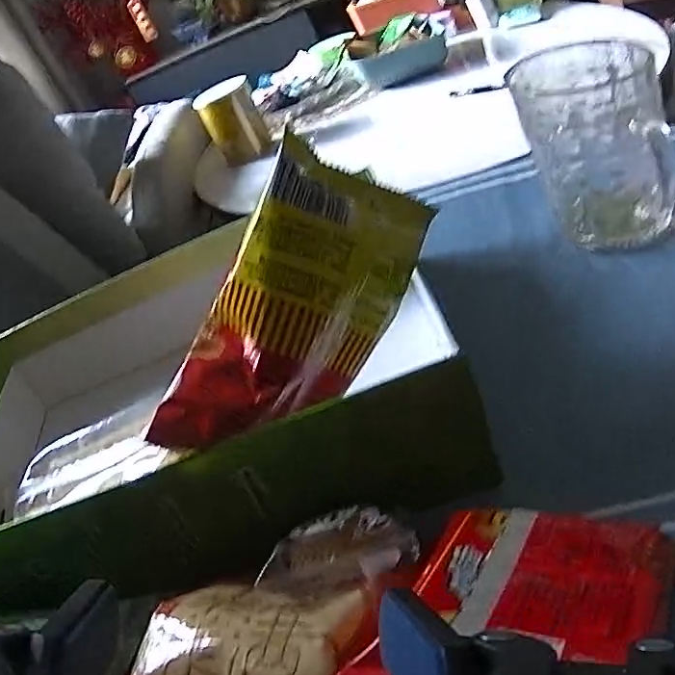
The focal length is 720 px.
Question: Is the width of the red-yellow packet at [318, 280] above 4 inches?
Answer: no

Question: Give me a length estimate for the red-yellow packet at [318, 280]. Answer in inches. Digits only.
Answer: 4.2

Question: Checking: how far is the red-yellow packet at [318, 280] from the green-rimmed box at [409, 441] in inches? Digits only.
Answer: 2.7

